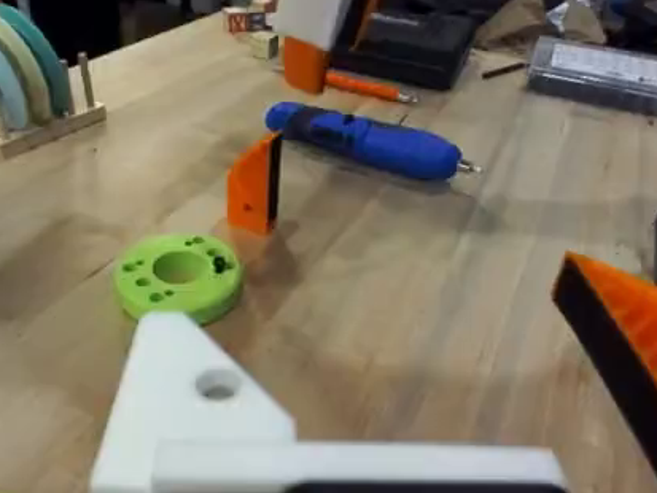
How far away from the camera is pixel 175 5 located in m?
2.36

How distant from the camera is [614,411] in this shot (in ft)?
1.22

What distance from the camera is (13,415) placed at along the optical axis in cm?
32.0

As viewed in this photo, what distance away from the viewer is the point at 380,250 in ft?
1.58

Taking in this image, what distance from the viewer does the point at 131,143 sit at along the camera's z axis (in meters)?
0.59

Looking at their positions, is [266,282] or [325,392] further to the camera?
[266,282]

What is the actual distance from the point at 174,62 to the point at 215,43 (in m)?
0.10

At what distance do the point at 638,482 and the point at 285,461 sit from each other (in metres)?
0.29

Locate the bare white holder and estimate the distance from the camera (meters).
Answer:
(193, 411), 0.140 meters

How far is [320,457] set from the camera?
11.8 centimetres

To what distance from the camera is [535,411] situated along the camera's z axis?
1.201ft

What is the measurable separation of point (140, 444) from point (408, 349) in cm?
28.5

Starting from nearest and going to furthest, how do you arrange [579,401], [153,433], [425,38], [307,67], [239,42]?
[153,433] → [307,67] → [579,401] → [425,38] → [239,42]

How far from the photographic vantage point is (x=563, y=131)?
71.4 centimetres

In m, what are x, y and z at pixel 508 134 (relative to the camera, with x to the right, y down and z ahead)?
(0.210, -0.132, 0.692)

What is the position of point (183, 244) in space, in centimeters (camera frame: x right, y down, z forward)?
(-10.9, -0.2, 43.0)

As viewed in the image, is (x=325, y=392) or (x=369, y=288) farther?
(x=369, y=288)

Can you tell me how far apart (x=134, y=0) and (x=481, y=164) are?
2261 millimetres
